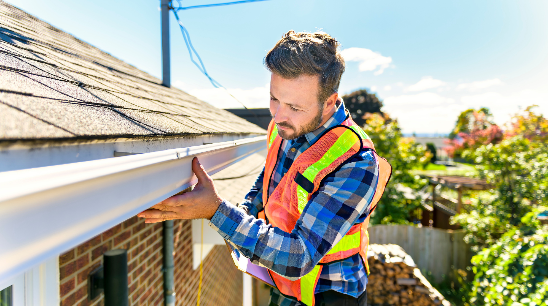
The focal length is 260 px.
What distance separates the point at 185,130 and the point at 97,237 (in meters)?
1.20

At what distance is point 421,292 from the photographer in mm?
4988

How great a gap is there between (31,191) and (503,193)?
7.91 meters

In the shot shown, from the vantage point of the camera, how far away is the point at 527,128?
6344mm

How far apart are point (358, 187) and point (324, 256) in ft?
1.53

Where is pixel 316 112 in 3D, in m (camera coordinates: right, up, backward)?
(0.22, 0.21, -1.39)

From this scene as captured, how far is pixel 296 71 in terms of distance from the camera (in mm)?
1290

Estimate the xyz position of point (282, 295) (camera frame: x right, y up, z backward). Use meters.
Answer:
(0.05, -0.85, -1.57)

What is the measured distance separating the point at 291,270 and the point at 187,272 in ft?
9.14

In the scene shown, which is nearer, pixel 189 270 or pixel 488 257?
pixel 189 270

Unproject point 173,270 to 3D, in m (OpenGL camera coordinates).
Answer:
(-1.07, -1.26, -2.81)

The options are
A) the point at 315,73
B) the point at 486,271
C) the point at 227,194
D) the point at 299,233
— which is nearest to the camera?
the point at 299,233

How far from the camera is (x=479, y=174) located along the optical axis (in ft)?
22.2

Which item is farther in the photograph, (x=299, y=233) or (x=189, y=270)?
(x=189, y=270)

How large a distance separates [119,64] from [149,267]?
242 cm

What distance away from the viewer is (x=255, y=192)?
73.2 inches

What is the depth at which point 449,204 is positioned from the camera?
10.2 meters

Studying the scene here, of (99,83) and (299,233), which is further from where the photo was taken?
(99,83)

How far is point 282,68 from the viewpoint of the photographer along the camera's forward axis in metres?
1.30

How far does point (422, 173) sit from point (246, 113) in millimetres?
15021

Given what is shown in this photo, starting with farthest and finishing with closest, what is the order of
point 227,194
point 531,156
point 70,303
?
point 531,156
point 227,194
point 70,303

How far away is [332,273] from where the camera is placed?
4.68 feet

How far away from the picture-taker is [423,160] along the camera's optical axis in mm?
9383
